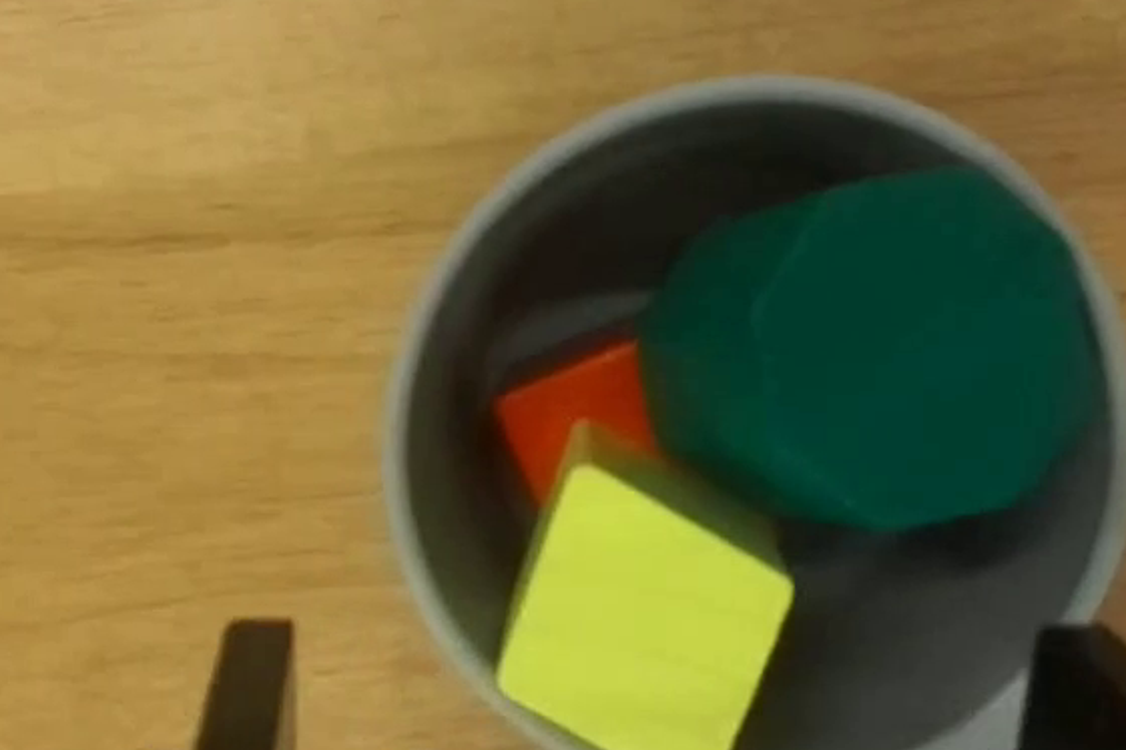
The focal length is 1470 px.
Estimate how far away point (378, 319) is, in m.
0.232
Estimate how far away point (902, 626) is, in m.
0.197
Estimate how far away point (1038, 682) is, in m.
0.160
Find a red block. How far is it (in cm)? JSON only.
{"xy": [595, 390], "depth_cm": 20.9}
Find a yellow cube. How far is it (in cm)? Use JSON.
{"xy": [649, 610], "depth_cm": 16.4}
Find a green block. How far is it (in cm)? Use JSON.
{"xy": [864, 339], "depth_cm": 15.5}
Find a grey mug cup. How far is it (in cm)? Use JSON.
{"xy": [882, 724], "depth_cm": 18.2}
